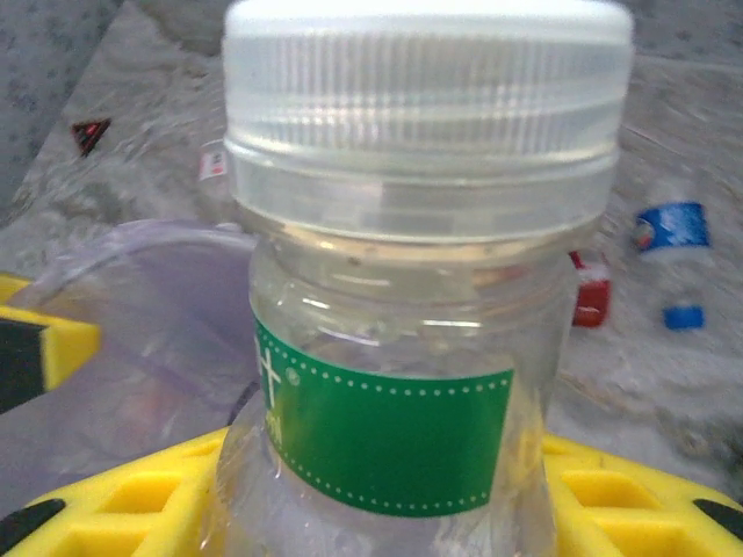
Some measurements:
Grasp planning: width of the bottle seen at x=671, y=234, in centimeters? 6.4 centimeters
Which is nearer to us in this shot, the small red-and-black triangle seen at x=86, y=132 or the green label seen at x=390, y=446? the green label
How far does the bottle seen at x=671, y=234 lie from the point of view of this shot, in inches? 15.9 inches
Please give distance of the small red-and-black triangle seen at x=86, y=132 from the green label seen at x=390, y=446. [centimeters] 76.7 centimeters
